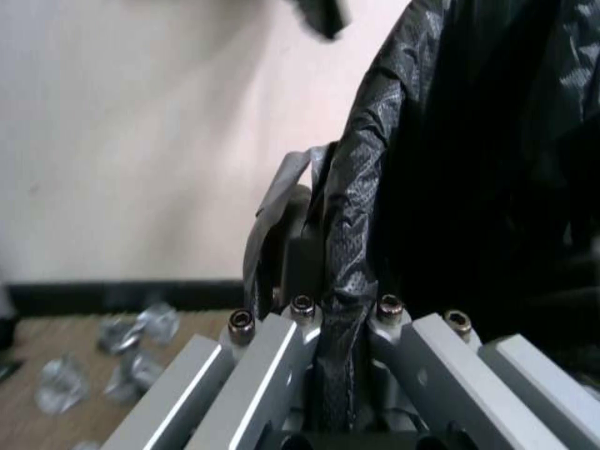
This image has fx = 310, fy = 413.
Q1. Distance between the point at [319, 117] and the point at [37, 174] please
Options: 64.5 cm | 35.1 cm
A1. 35.1 cm

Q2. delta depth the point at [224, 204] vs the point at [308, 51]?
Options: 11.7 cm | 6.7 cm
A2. 6.7 cm

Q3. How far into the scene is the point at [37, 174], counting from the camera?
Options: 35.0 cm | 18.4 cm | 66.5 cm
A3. 35.0 cm

